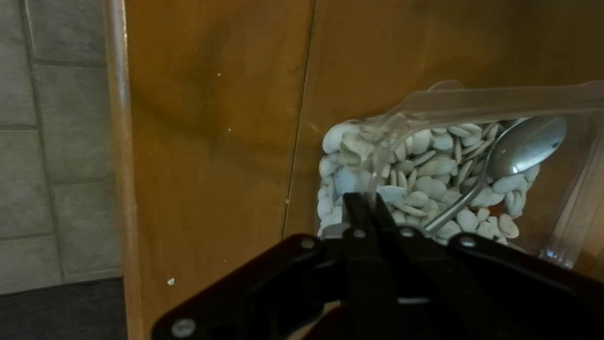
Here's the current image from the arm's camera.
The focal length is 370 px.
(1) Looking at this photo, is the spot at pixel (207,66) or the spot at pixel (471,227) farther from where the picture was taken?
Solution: The spot at pixel (471,227)
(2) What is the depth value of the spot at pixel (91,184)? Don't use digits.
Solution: Ninety-nine centimetres
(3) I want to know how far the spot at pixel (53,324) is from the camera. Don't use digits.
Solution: One hundred nine centimetres
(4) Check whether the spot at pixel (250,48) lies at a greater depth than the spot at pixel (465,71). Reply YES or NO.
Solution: NO
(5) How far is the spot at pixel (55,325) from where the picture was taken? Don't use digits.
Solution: One hundred nine centimetres
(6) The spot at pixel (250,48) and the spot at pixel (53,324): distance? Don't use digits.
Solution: One hundred twenty-seven centimetres
